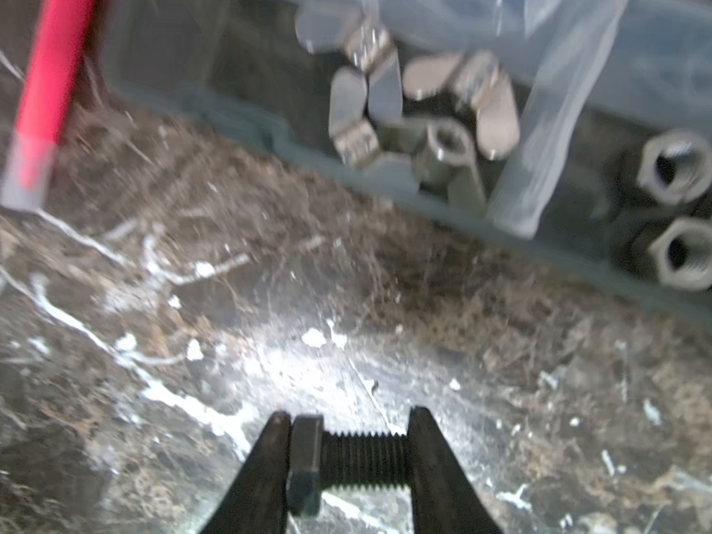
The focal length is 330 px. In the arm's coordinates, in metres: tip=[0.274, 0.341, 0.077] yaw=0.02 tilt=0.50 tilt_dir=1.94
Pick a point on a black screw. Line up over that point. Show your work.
Black screw: pixel (359, 456)
Going straight down, the gripper lands at: (348, 427)
Offset right in the picture ≈ 0.004 m
Offset up in the picture ≈ -0.005 m
Picture right, in the arm's axes = (cos(yaw), sin(yaw)) = (cos(0.02), sin(0.02)) = (1.000, 0.020)
Picture up, in the arm's axes = (-sin(yaw), cos(yaw)) = (-0.020, 1.000)
Move = offset right × picture right + offset up × picture up = 0.004 × (1.000, 0.020) + (-0.005) × (-0.020, 1.000) = (0.004, -0.005) m
New position = tip + move = (0.274, 0.341) + (0.004, -0.005) = (0.278, 0.336) m
Distance to move = √(0.004² + (-0.005)²) = 0.006 m
Already lined up (within 0.02 m)? 0.006 < 0.02, so yes
